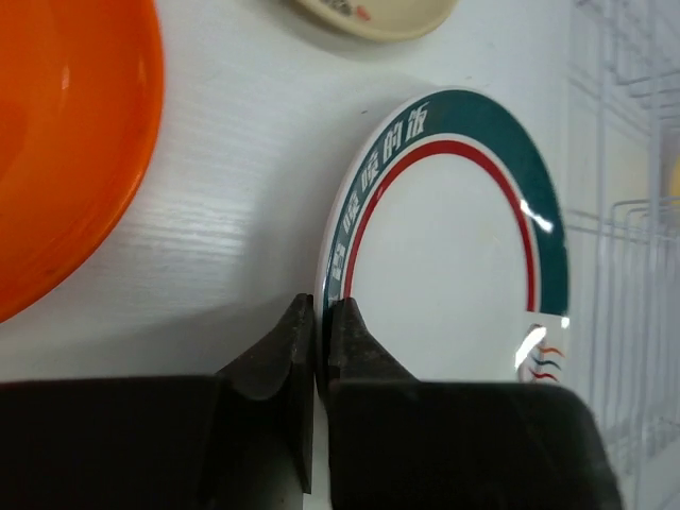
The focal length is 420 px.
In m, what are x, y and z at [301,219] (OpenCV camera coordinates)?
(-0.016, -0.016, 0.159)

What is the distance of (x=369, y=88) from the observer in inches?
7.10

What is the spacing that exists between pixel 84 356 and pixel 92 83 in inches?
2.91

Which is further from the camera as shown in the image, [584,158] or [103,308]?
[584,158]

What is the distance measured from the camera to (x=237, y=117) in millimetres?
142

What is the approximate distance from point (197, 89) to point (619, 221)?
376mm

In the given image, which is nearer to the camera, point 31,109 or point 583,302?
point 31,109

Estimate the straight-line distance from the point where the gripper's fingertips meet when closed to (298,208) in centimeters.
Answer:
3.9

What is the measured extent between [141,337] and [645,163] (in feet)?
1.564

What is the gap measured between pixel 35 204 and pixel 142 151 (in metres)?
0.029

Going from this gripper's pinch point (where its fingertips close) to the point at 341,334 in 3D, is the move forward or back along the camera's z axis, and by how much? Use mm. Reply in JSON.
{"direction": "back", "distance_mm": 42}

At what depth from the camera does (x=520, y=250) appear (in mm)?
248

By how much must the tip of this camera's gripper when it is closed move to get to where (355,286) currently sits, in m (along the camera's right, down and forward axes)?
(0.011, -0.006, 0.020)

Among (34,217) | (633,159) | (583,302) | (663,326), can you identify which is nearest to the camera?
(34,217)

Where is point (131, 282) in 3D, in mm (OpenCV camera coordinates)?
(-62, 6, 122)

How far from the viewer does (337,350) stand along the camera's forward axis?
0.097 meters

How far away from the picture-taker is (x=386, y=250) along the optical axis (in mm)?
181

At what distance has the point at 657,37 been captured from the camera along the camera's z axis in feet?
1.417

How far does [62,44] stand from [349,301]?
10.7 cm

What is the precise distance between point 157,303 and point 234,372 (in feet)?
0.186

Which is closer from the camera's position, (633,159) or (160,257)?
(160,257)

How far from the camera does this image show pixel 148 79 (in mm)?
112

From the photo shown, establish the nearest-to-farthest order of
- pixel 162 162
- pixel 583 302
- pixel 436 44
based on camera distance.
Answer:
pixel 162 162, pixel 436 44, pixel 583 302

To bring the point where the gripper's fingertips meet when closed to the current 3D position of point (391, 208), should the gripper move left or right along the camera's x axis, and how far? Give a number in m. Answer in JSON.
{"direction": "right", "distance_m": 0.027}

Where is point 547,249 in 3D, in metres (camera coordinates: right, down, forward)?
(0.127, -0.008, 0.256)

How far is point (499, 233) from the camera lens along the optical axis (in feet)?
0.772

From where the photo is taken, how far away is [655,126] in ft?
1.407
